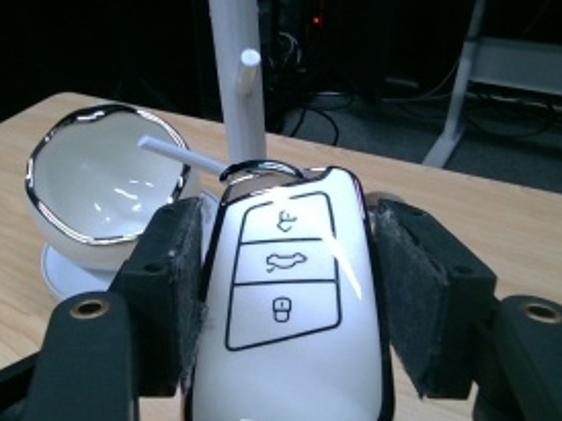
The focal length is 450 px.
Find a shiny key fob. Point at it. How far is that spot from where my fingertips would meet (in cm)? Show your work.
Where the fingertips would meet: at (286, 245), depth ≈ 11.2 cm
Shiny key fob: at (290, 389), depth ≈ 8.1 cm
Ahead = object depth − fingertip depth = 8.1 − 11.2 = -3.1 cm
Right of the fingertips ≈ -0.2 cm
Down from the fingertips ≈ 2.4 cm
Distance = √(ahead² + right² + down²) = √((-3.1)² + (-0.2)² + 2.4²) = 3.9 cm
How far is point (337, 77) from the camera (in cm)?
199.9
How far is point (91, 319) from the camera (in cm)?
6.8
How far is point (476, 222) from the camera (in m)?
0.40
